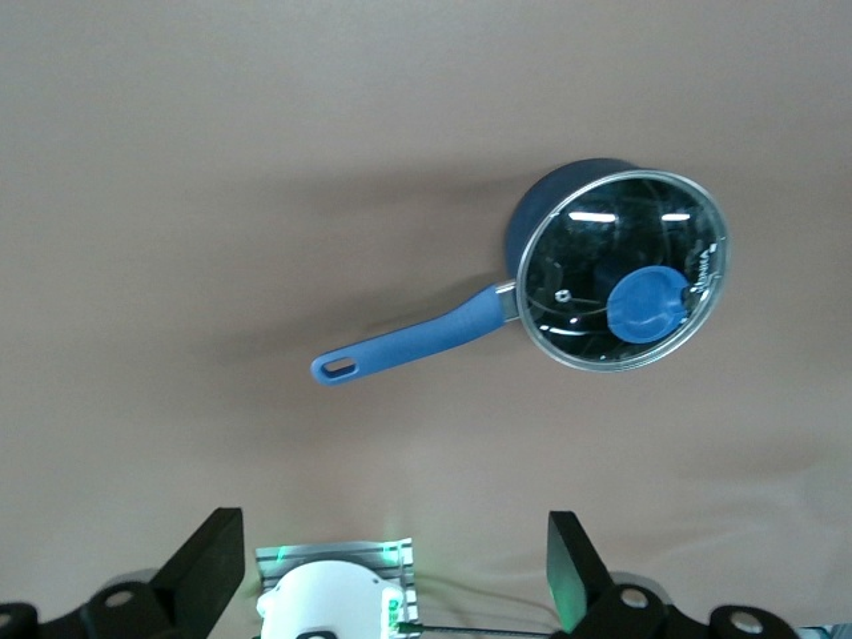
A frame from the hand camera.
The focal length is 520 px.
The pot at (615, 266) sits 299 millimetres from the gripper's fingertips.
